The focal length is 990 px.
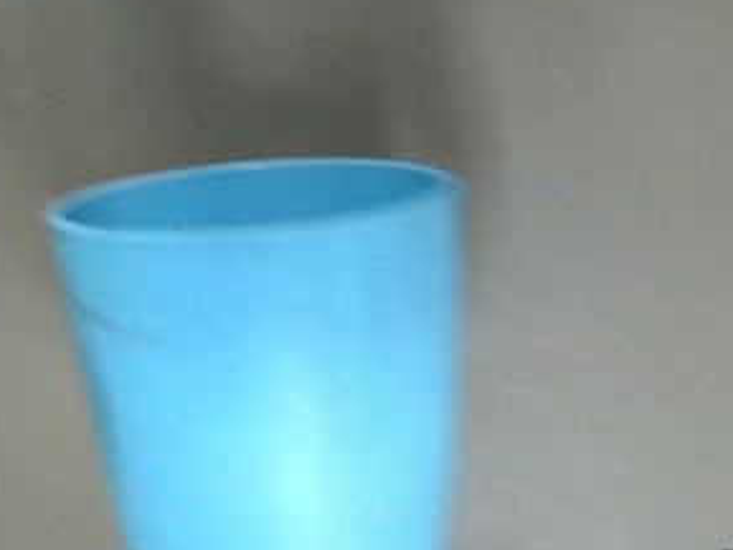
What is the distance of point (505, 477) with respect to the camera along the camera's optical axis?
0.256 m

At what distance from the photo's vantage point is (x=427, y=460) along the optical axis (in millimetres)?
198

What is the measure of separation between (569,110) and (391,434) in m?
0.100

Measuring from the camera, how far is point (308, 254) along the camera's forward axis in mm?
170

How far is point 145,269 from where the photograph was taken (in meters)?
0.170

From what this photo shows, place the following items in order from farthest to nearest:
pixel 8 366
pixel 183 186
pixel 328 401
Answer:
1. pixel 8 366
2. pixel 183 186
3. pixel 328 401

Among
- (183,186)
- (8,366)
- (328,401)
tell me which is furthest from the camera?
(8,366)

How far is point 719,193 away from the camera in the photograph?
0.247 meters

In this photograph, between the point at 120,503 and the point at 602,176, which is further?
the point at 602,176

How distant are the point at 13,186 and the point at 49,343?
0.124 ft

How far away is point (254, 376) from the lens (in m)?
0.174

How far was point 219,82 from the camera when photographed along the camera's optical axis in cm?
23.6

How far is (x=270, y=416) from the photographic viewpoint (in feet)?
0.579

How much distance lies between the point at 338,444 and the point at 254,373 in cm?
2.1

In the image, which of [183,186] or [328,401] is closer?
[328,401]

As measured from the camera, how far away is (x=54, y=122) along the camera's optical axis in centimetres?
23.5

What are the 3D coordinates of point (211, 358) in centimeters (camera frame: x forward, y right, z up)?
(17.3, -2.6, -1.4)

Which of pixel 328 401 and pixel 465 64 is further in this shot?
pixel 465 64

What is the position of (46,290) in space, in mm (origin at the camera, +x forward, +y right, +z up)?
(243, -74, -3)

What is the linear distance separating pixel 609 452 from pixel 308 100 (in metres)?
0.120

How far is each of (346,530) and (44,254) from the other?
10.3 centimetres

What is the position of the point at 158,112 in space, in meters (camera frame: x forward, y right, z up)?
(0.236, -0.048, 0.038)

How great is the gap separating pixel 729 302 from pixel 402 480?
0.110 metres
